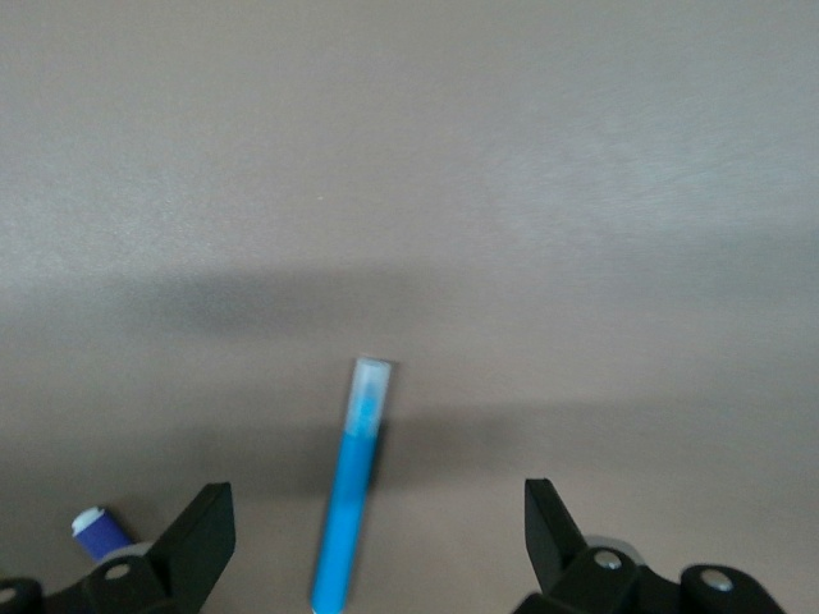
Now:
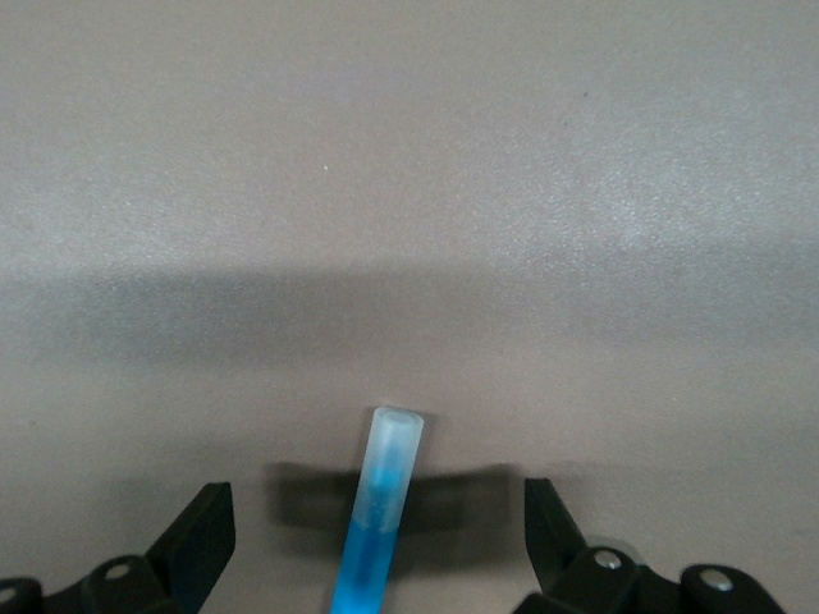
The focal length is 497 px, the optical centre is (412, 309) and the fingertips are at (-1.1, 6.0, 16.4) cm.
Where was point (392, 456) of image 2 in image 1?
[370, 389]
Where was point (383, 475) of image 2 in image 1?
[363, 404]
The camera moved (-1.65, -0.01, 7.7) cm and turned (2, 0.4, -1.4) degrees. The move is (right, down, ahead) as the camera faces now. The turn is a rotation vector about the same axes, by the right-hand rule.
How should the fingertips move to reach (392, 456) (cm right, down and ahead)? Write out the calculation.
Same point in image 1: (370, 389)
Lens distortion: small
With the camera's turn undone = (370, 389) rotated by (-2, -0.4, 1.4) degrees = (364, 406)
Disparity in y = 406 - 456 = -50 px
Pixels from centre = 406 - 309 = 97 px
Depth = (focal length × move down - pixels from centre × move ahead) / disparity = (497 × (-0.01) - 97 × 7.7) / (-50) = (-4.97 - 746.9) / (-50) = -751.87 / (-50) = 15.0 cm
Right of the camera = (x - centre x) × depth / focal length = (392 - 412) × 15.0 / 497 = -0.6 cm
Down from the camera = (y - centre y) × depth / focal length = (456 - 309) × 15.0 / 497 = 4.4 cm
Offset = (right, down, depth) - fingertips = (-0.6, 4.4, 15.0) - (-1.1, 6.0, 16.4) = (0.5, -1.6, -1.4) cm
Between the fingers? maybe
